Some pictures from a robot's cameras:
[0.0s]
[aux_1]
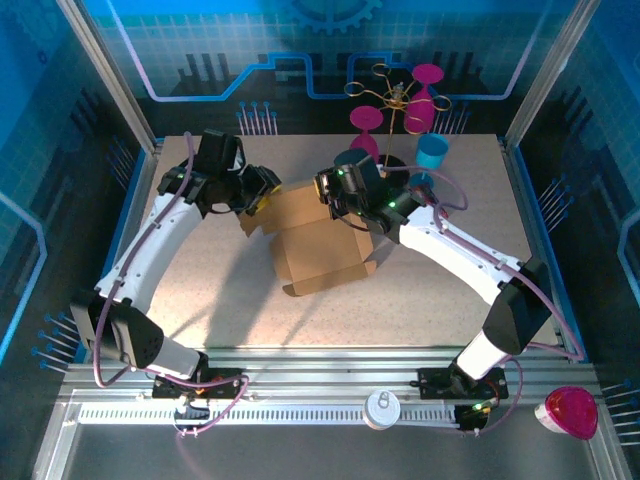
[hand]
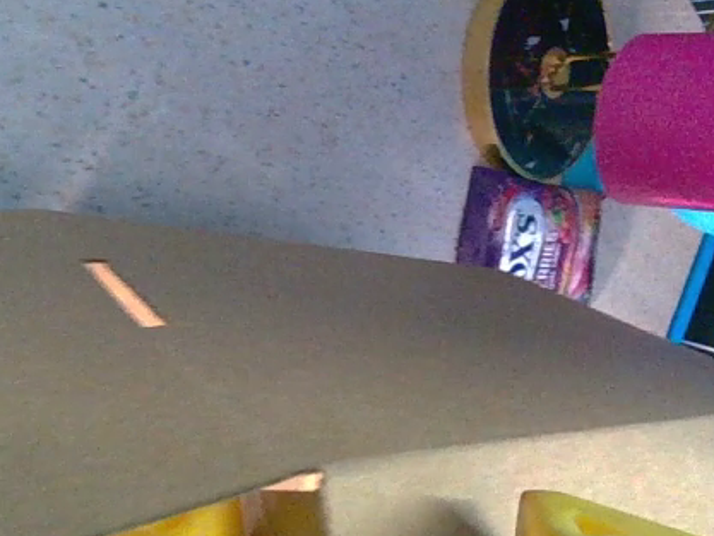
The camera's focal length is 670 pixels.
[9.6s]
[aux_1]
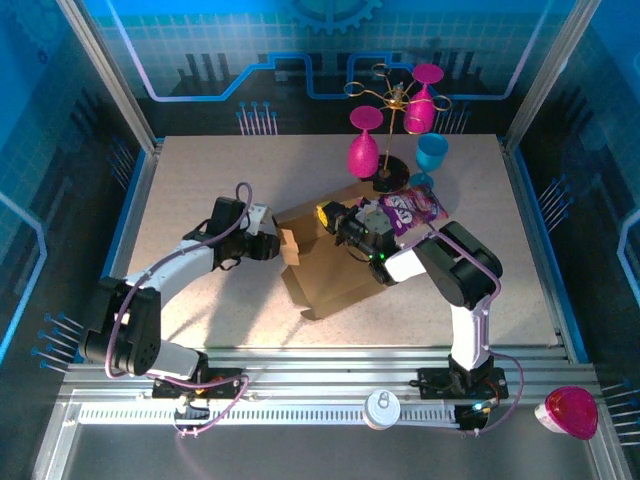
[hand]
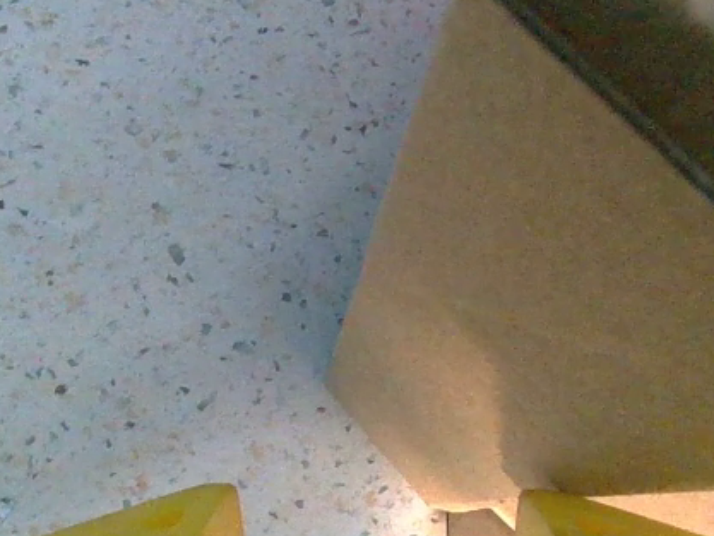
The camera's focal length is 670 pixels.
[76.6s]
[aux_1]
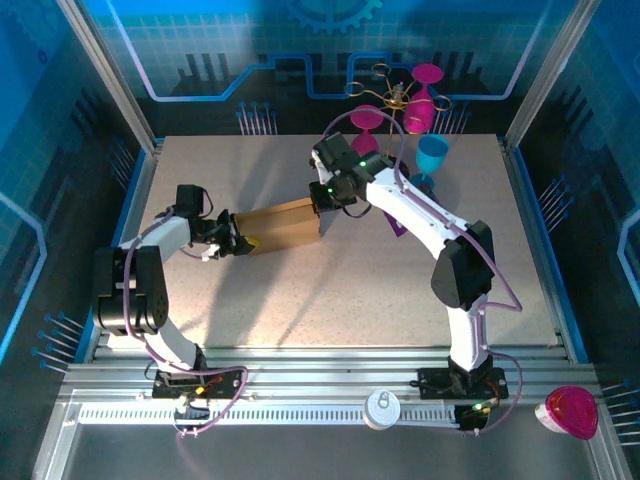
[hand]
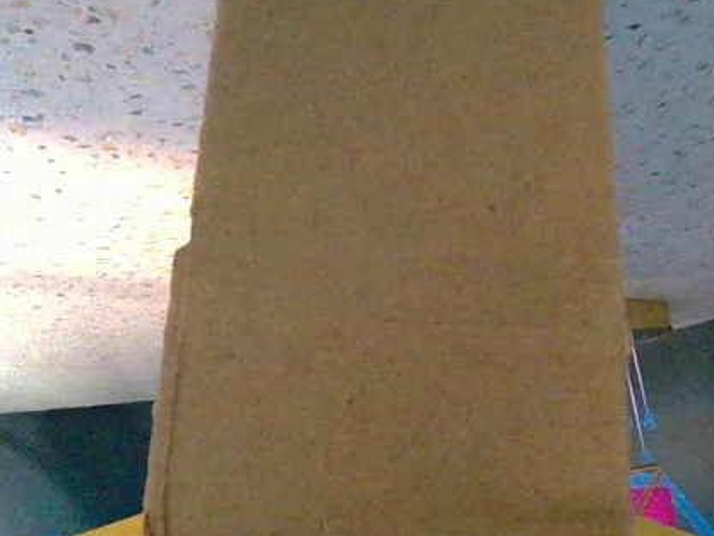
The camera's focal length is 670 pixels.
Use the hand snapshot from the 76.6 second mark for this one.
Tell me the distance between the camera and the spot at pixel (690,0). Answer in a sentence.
Looking through the camera, the spot at pixel (690,0) is about 121 millimeters away.
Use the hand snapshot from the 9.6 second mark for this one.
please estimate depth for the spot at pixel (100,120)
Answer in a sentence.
The depth at the spot at pixel (100,120) is 166 millimeters.
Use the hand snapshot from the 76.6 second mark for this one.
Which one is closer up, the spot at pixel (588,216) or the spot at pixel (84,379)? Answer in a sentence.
For the spot at pixel (588,216) versus the spot at pixel (84,379), closer to the camera is the spot at pixel (588,216).
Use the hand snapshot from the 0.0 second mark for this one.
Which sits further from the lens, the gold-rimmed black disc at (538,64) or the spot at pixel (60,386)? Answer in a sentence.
Looking at the spot at pixel (60,386) and the gold-rimmed black disc at (538,64), the one further back is the gold-rimmed black disc at (538,64).
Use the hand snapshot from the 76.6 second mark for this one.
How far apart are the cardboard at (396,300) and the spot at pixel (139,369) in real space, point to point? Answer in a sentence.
From the cardboard at (396,300) to the spot at pixel (139,369) it is 496 millimeters.
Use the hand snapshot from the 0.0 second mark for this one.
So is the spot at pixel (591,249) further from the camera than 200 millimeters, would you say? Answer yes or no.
yes
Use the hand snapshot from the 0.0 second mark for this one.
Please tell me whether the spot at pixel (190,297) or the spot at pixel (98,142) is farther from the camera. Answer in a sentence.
Of the spot at pixel (190,297) and the spot at pixel (98,142), the one sitting further away is the spot at pixel (98,142).
